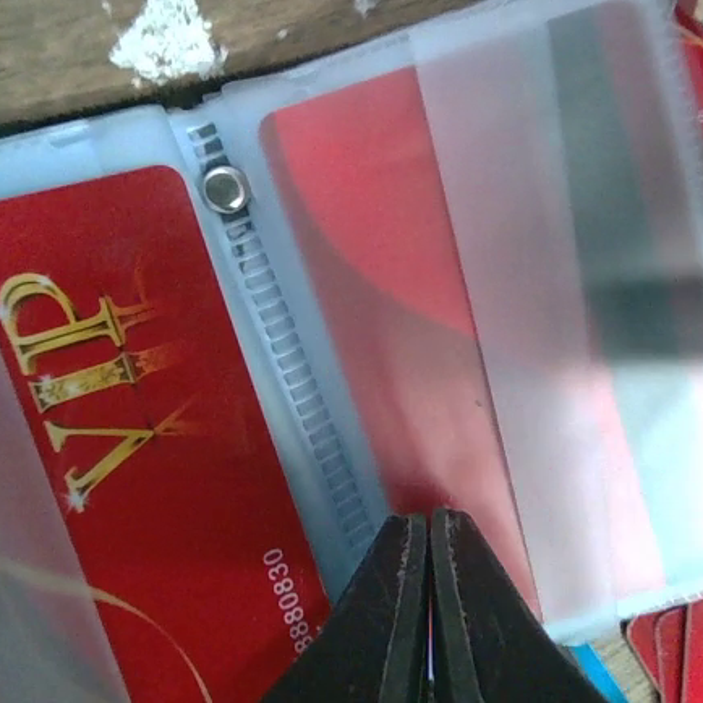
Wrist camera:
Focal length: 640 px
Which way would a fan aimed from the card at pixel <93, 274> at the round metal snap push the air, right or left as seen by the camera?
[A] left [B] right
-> B
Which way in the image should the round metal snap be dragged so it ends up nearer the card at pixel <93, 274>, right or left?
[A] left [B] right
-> A
